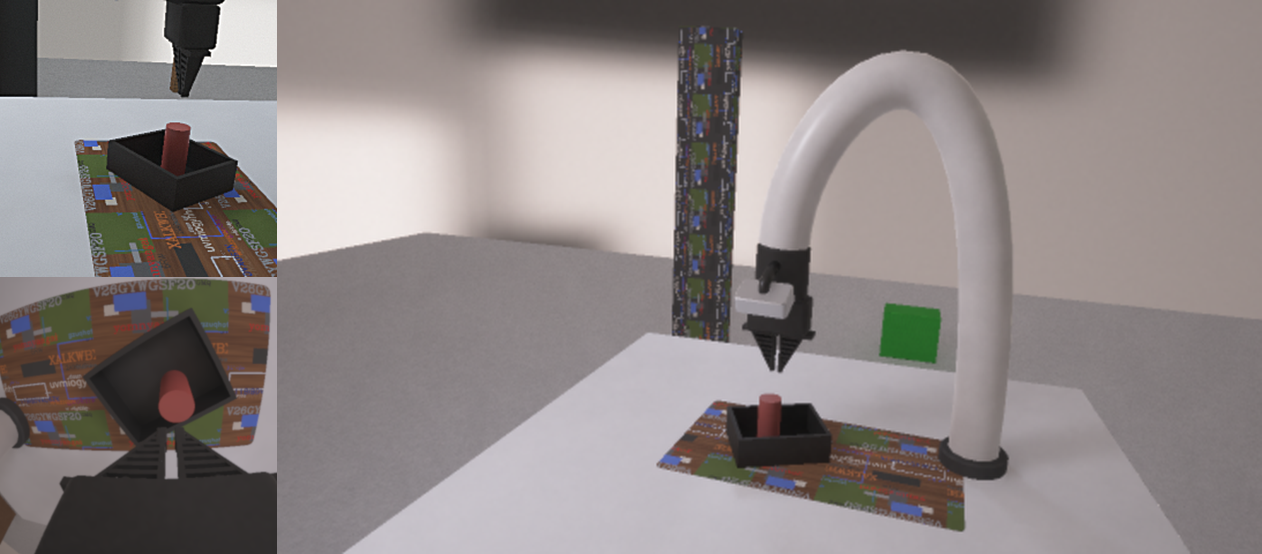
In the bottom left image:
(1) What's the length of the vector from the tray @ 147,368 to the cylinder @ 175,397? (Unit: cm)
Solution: About 7.0cm
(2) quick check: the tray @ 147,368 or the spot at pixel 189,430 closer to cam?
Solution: The tray @ 147,368
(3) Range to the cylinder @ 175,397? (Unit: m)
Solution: About 0.159m
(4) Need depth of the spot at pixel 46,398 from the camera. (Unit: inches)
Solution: About 10.1in
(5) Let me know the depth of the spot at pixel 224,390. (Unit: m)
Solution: About 0.194m
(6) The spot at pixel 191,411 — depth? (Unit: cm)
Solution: About 16.3cm
